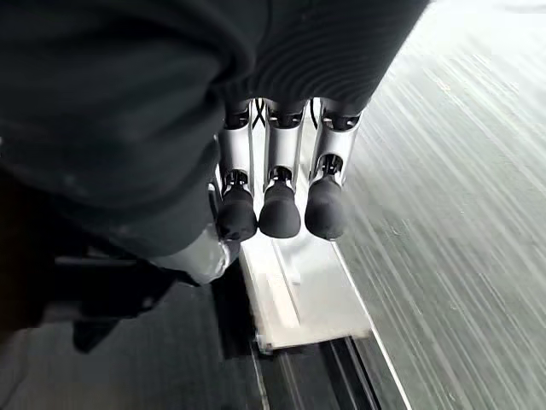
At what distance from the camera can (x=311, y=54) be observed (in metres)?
0.067

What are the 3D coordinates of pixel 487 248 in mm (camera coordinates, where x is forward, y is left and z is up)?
(153, -129, -17)

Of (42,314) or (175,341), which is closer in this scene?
(42,314)

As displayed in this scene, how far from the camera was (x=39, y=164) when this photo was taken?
2.38 inches

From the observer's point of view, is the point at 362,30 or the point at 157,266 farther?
the point at 157,266

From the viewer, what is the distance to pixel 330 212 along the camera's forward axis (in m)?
0.111

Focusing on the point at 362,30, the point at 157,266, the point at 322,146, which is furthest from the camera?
the point at 322,146

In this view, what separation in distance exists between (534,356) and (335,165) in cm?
13.5

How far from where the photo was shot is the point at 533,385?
4.86 inches

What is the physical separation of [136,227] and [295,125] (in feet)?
0.265

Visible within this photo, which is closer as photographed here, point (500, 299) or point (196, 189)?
point (196, 189)

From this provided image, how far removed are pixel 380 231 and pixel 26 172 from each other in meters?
0.171

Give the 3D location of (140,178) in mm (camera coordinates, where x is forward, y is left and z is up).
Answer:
(55, 24, 8)

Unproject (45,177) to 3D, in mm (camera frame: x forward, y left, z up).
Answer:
(61, 49, 9)

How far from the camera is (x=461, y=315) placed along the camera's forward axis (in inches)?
5.66

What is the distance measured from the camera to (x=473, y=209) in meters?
0.163

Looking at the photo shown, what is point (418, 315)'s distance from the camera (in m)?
0.149

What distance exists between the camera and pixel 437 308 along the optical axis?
0.148 m

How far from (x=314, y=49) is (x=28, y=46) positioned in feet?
0.188

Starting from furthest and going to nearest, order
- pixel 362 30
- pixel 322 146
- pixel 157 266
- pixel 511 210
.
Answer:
pixel 511 210, pixel 322 146, pixel 157 266, pixel 362 30

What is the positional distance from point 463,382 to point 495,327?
0.033 m

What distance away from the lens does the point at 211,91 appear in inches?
2.53
